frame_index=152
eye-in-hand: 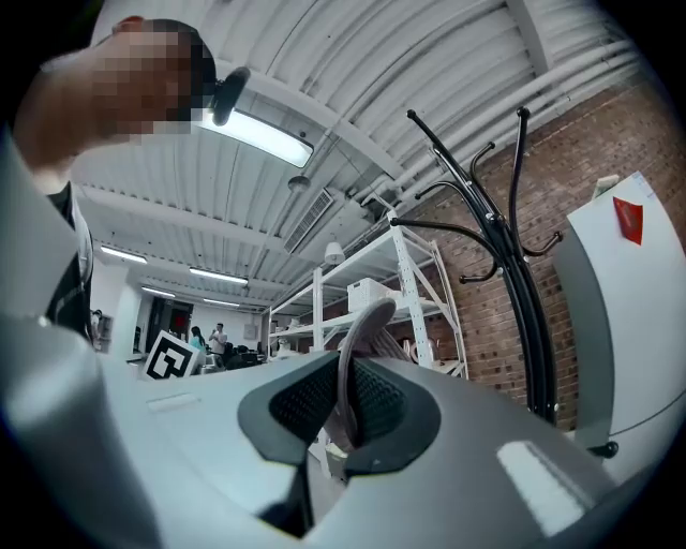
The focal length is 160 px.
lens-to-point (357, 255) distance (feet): 3.7
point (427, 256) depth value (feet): 4.1
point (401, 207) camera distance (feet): 5.2
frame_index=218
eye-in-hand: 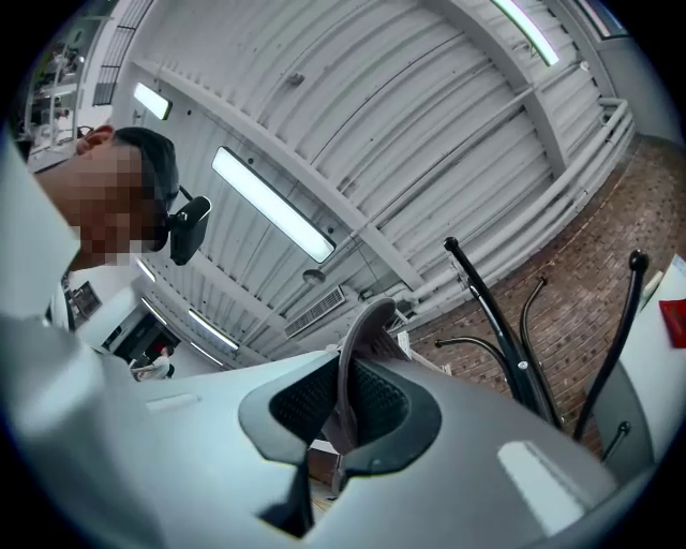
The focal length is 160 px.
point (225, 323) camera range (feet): 9.7
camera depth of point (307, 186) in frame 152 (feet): 4.1
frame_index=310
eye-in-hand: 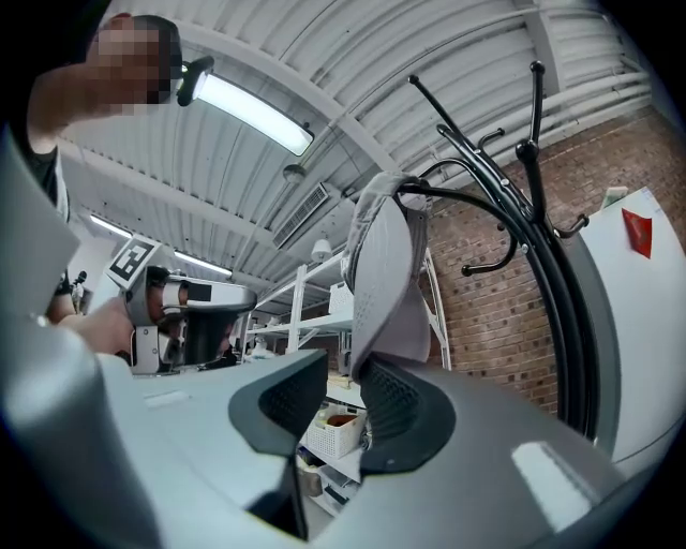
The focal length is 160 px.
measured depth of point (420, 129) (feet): 3.5
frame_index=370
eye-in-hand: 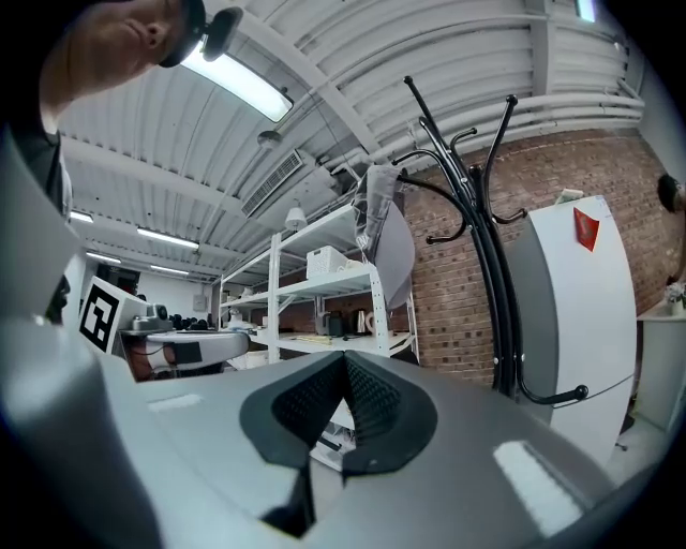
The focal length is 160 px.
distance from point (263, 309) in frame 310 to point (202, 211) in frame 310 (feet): 5.9
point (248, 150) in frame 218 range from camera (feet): 3.7
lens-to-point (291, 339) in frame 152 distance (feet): 10.0
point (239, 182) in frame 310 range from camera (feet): 5.1
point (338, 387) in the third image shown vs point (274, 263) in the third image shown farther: point (274, 263) in the third image shown
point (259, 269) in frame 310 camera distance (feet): 11.7
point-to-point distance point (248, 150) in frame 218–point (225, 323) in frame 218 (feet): 10.9
